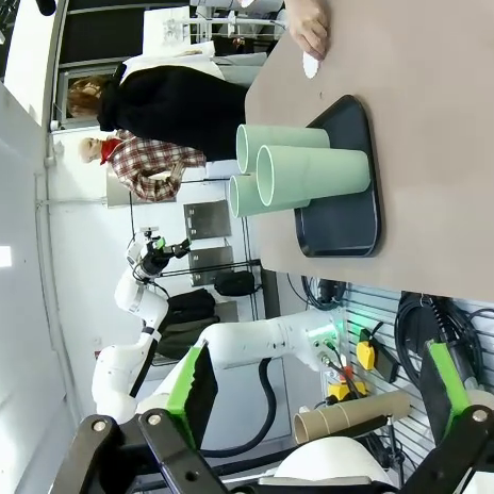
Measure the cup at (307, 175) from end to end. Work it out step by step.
Real size ~ 17.1 cm
Endpoints: (257, 175), (369, 175)
Size in the image = 369 - 257 = 112 px
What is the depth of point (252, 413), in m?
4.402
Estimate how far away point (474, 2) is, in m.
0.325
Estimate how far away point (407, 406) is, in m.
0.788
